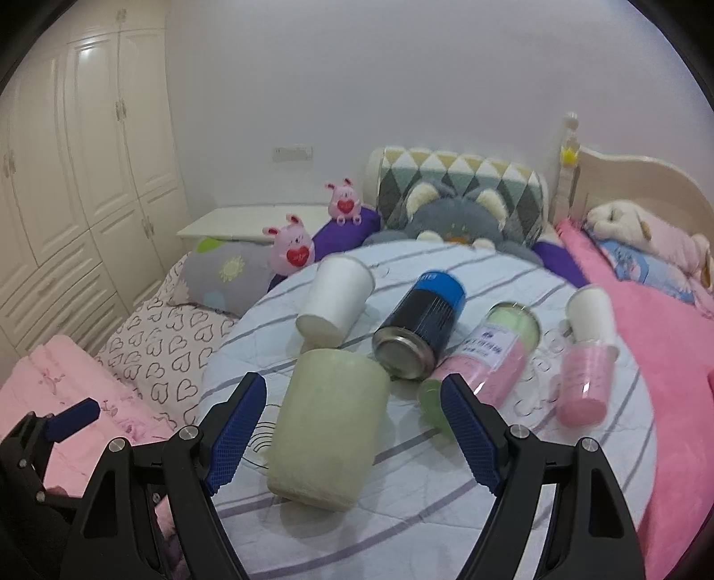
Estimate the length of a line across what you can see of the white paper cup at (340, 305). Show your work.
Actual span ≈ 5.8 cm
Edge pixels: (309, 291), (360, 315)
Span in the image = √((360 - 309)² + (315 - 291)²) = 56 px
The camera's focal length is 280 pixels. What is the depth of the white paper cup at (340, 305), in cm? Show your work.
Depth = focal length · actual span / span in the image = 280 · 5.8 / 56 = 29.0 cm
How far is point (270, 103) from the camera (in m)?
1.043
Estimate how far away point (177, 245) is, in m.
1.613
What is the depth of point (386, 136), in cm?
102.0
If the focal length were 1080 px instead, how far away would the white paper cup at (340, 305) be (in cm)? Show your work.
Depth = focal length · actual span / span in the image = 1080 · 5.8 / 56 = 111.9 cm
